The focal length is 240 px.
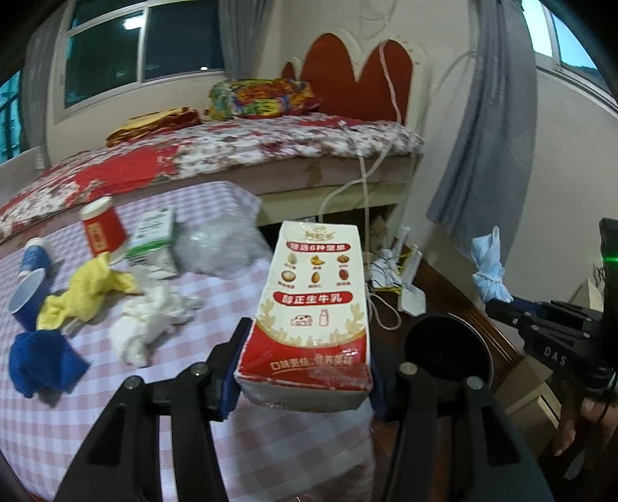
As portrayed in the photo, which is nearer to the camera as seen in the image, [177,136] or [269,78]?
[177,136]

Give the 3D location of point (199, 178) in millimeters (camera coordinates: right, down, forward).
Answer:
(-236, -195, 484)

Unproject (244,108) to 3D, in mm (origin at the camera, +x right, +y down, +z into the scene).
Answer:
(-320, -870, 1092)

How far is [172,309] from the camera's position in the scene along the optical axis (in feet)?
0.580

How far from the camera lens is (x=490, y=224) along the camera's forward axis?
0.451 m

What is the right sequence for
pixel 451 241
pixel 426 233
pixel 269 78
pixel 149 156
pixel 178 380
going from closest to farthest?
pixel 178 380 < pixel 149 156 < pixel 451 241 < pixel 426 233 < pixel 269 78

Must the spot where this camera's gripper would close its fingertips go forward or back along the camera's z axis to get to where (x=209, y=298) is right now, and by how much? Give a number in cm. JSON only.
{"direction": "forward", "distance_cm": 8.7}

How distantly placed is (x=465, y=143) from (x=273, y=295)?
0.674 metres

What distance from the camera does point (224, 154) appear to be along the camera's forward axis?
492 millimetres

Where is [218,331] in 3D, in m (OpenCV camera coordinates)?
(-0.072, 0.058, 0.189)

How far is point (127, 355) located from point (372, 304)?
0.776m

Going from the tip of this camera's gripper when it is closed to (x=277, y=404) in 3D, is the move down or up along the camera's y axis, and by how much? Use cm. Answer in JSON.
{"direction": "down", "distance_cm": 2.8}

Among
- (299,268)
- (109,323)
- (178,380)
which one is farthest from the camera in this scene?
(109,323)

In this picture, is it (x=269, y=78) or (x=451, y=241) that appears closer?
(x=451, y=241)

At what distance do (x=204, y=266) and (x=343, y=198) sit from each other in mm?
600

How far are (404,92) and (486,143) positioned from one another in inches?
17.70

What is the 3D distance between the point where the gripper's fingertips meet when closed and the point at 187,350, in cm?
10.9

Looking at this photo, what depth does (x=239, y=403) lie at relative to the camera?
0.141 meters

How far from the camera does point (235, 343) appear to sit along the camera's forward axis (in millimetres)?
92

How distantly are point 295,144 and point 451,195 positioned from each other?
18.50 inches

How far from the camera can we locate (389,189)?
83.0cm

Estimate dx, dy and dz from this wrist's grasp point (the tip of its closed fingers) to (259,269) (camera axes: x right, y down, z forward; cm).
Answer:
(-4.6, -2.9, 12.2)

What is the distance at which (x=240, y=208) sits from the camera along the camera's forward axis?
1.250 ft

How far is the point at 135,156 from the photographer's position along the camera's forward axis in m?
0.434

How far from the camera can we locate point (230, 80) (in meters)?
1.206

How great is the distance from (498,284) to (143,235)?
1.228 ft

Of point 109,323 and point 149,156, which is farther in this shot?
point 149,156
